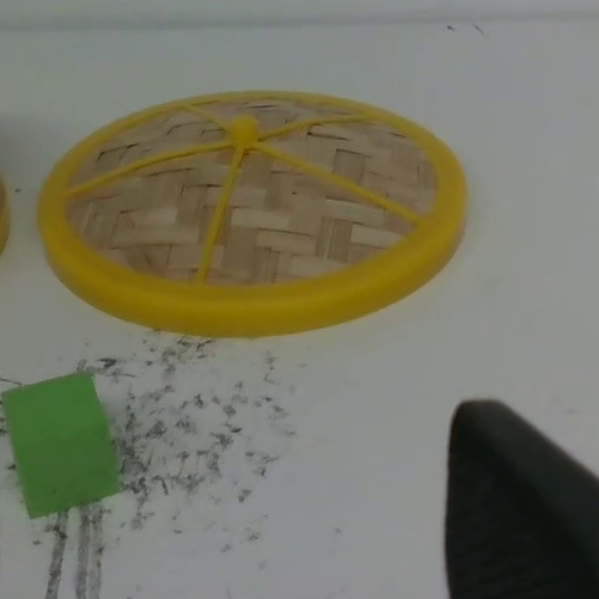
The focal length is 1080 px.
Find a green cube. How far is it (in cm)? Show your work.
Position in the image: (60, 434)
Edges: (45, 380), (76, 504)
Span in the image = sqrt((76 - 45)**2 + (504 - 380)**2) = 128 px
Real span ~ 4.7 cm
Depth = focal length * real span / span in the image = 1080 * 4.7 / 128 = 39.7 cm
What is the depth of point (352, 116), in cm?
59.7
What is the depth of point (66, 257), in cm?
52.4
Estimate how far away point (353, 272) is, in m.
0.486
